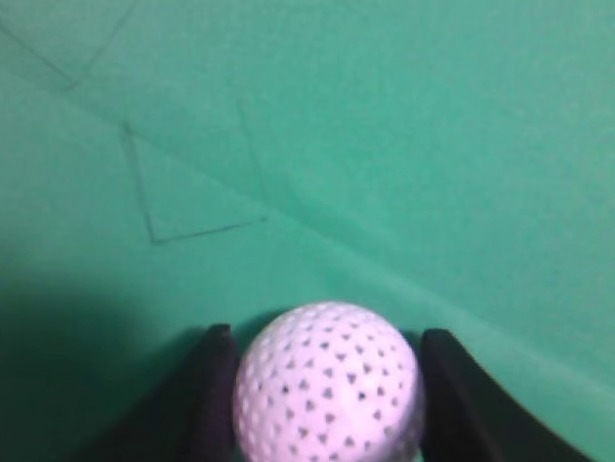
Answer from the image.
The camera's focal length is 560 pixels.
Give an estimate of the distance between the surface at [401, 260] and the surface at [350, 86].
about 1.8 inches
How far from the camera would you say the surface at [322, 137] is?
about 5.7 inches
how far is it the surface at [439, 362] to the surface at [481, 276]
about 1.9 inches
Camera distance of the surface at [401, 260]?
about 5.6 inches
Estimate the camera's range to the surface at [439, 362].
about 3.8 inches
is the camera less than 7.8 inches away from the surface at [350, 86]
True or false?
true
